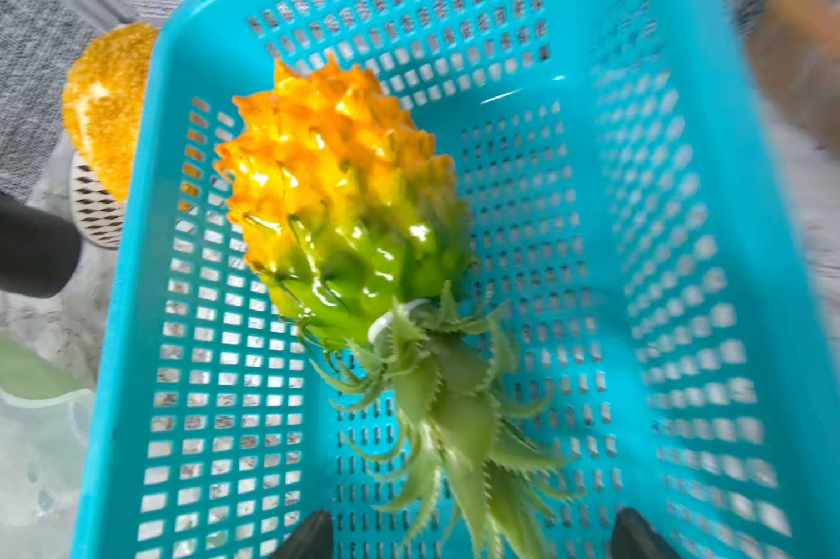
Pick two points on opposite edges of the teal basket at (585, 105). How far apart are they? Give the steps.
True size ~ 25.0 cm
Edges: (107, 332), (824, 332)
Size in pixels = 824 - 107 = 717 px
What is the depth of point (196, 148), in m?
0.20
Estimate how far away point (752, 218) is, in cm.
10.2
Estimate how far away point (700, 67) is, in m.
0.12
